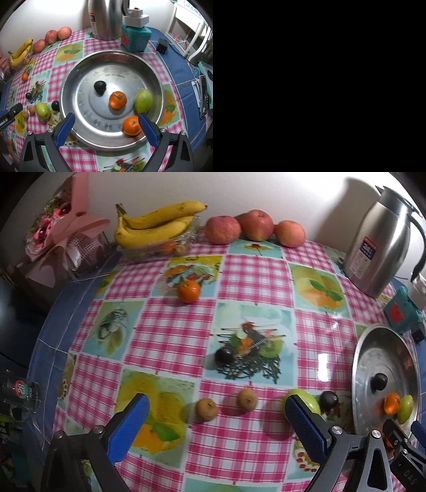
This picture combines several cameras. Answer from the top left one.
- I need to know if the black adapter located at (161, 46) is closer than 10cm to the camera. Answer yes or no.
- No
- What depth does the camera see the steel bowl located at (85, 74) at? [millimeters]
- About 208mm
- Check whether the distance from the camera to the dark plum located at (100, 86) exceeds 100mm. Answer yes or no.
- Yes
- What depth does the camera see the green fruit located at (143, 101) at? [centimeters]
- About 14.6cm
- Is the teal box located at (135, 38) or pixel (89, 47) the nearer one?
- The teal box located at (135, 38)
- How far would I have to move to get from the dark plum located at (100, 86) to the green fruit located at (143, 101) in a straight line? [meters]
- About 0.095m
